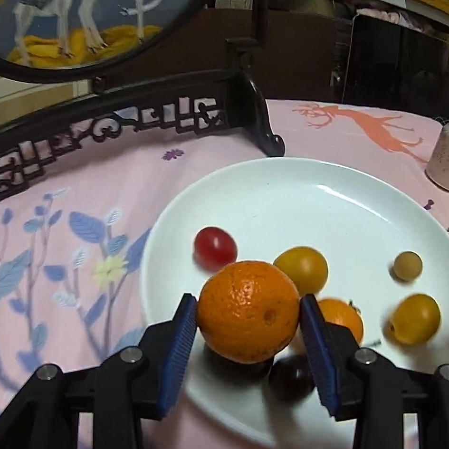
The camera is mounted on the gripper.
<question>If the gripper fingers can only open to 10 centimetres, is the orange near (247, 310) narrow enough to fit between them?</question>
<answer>Yes.</answer>
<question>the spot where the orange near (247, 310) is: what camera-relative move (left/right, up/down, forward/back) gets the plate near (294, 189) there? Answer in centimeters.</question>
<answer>left 4.6, down 6.6 and back 17.5</answer>
